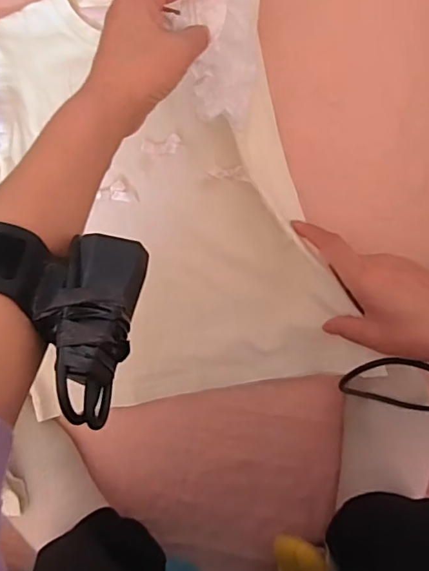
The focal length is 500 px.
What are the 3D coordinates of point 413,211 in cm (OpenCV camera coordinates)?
(18.8, -7.5, 50.1)

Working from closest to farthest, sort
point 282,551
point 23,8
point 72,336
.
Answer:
point 72,336 → point 23,8 → point 282,551

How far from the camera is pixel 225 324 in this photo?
0.498 meters

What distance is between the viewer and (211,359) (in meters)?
0.503

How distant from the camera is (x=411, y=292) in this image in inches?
14.53

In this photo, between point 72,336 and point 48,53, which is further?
point 48,53

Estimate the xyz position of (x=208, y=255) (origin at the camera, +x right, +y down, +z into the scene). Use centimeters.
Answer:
(-0.8, -3.1, 49.0)

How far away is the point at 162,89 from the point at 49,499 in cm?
38.2

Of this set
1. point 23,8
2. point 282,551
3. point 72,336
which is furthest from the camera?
point 282,551

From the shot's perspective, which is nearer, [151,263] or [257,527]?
[151,263]

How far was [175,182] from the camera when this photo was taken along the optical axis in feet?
1.557

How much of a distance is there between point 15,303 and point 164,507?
0.374m

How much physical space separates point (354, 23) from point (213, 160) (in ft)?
0.618

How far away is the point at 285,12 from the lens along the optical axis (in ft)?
1.536

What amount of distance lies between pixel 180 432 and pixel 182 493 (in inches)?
2.41

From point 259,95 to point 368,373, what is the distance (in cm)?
25.3

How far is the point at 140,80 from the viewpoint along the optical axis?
0.294 metres

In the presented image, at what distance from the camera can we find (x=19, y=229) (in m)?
0.229

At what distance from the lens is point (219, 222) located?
48.5 centimetres

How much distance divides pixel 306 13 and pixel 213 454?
0.442 meters

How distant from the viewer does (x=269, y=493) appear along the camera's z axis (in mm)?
540

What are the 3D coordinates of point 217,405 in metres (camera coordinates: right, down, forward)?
(0.000, 0.115, 0.516)
